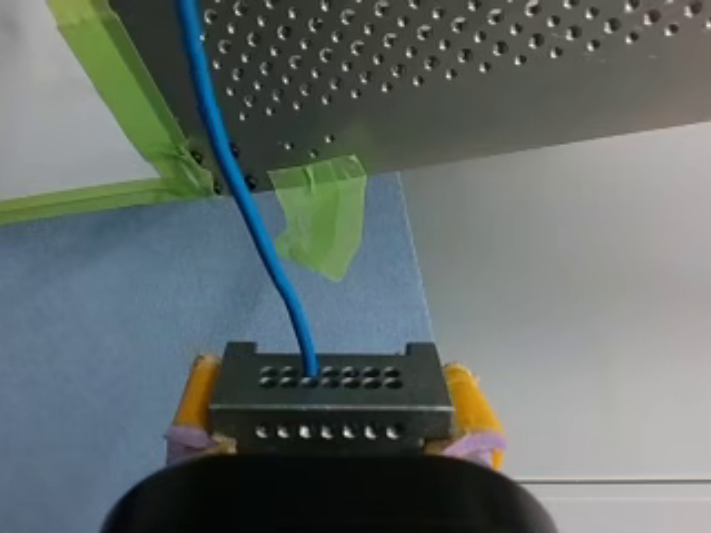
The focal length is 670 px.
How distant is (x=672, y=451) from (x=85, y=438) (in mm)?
645

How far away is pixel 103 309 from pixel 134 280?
0.050 m

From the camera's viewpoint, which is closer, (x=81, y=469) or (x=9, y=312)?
(x=9, y=312)

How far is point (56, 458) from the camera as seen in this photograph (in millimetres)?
749

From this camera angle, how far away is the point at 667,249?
2.139 feet

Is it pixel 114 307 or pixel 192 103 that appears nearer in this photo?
pixel 192 103

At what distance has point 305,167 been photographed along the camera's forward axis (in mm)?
485

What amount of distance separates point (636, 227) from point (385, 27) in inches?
14.28

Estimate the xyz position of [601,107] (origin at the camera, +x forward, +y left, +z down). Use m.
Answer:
(0.423, -0.150, -0.097)

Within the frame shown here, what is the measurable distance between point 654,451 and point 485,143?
0.469 metres

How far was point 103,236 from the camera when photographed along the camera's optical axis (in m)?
0.650

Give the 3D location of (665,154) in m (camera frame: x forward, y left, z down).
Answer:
(0.612, -0.274, -0.099)

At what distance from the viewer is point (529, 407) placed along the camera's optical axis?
736mm

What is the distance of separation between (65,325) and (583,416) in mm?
561

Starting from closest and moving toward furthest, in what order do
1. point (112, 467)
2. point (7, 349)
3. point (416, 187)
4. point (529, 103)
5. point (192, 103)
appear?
point (529, 103) → point (192, 103) → point (416, 187) → point (7, 349) → point (112, 467)

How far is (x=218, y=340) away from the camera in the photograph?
2.291 feet

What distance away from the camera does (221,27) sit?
408mm

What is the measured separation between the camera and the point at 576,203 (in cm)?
64.0

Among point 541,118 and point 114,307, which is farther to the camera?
point 114,307

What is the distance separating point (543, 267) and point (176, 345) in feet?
1.260

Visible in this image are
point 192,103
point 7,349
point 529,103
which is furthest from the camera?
point 7,349

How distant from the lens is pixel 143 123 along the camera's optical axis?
1.541ft

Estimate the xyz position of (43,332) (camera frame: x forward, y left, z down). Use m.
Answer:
(0.693, 0.330, 0.069)
